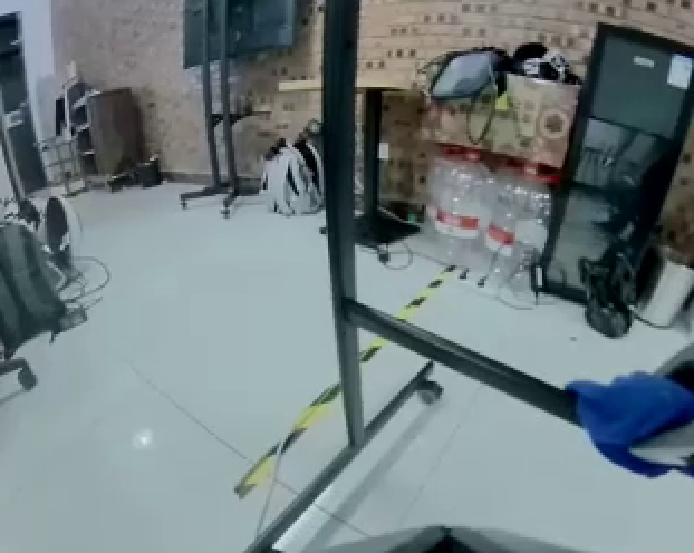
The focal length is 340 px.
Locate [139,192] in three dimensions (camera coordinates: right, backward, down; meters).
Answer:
(-1.827, -2.982, -0.790)

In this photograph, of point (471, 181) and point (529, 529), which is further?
point (471, 181)

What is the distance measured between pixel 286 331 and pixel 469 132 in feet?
2.94

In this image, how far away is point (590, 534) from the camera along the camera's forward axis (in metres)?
0.36

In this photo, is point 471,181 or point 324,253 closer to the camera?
point 471,181

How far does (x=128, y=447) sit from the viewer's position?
650 millimetres

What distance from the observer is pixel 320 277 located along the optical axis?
1263 mm

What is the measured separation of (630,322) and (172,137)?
3411 mm

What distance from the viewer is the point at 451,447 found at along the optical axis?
57.4cm

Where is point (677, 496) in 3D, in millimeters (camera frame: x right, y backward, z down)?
(646, -366, 407)

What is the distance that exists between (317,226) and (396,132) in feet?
1.95

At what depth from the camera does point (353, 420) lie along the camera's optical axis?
491mm

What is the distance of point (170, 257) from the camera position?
5.099 ft

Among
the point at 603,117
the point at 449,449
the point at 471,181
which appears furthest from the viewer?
the point at 471,181

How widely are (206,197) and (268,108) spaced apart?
2.485 feet

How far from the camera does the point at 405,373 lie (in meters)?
0.78

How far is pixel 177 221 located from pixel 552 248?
1963mm

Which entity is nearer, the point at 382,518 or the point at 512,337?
the point at 382,518

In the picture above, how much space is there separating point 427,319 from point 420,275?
0.974 ft

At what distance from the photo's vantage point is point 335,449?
1.988 ft

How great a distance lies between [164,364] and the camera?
891 millimetres

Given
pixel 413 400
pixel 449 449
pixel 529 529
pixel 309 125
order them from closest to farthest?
1. pixel 529 529
2. pixel 449 449
3. pixel 413 400
4. pixel 309 125

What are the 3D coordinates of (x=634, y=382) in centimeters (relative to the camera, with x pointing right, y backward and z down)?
(22.5, -19.5, 7.3)
